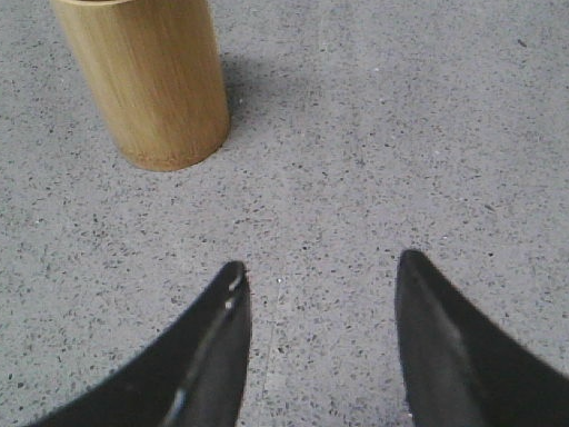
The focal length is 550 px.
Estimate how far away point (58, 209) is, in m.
0.340
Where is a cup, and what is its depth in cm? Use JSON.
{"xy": [146, 51], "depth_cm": 28.5}
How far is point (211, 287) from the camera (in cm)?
9.9
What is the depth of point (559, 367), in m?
0.272
